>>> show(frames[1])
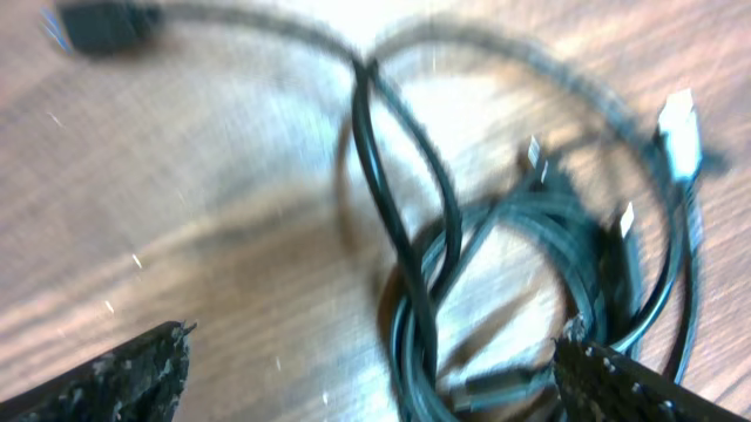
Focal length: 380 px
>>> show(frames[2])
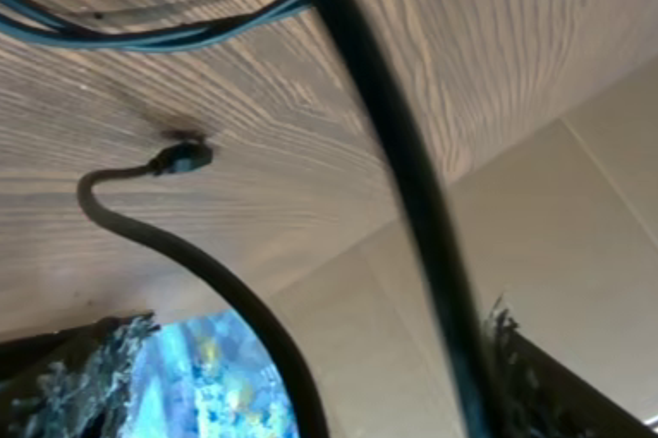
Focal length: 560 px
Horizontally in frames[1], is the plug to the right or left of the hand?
left
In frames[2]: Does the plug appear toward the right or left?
left
